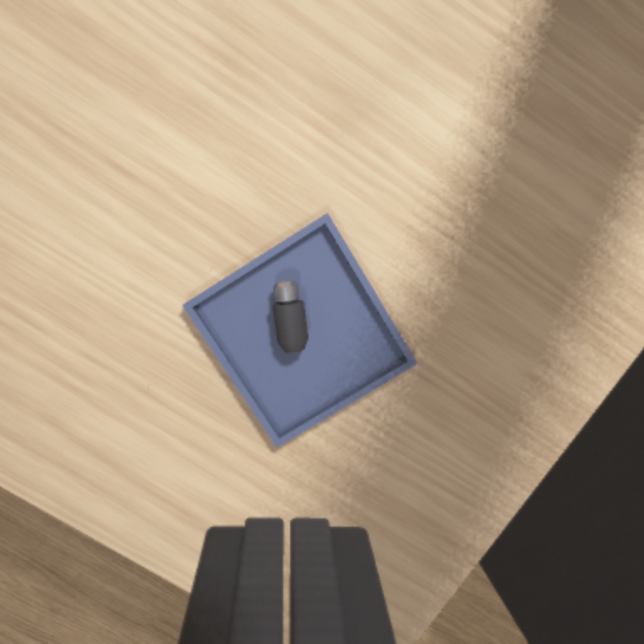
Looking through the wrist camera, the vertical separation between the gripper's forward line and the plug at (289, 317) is 0.3 cm up.
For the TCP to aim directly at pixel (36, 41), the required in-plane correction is 15.3 cm to the left and 16.9 cm up.
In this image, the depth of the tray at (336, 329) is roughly 33.3 cm.
